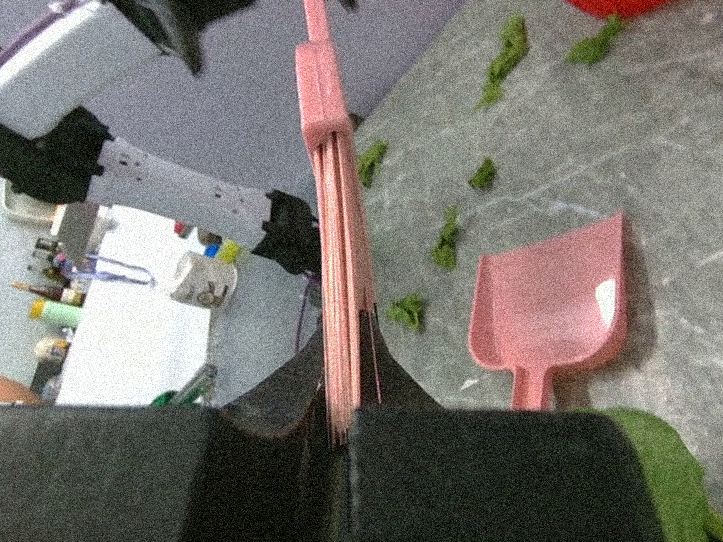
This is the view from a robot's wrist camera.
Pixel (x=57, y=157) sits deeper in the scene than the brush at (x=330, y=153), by 37 centimeters.
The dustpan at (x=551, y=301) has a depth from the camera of 41 centimeters.
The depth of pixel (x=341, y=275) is 9 centimeters.
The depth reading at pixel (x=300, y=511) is 6 centimeters.
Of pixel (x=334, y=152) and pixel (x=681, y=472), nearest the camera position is pixel (x=334, y=152).
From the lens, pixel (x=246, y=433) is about 4 centimeters away.
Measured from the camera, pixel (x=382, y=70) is 78 centimeters away.
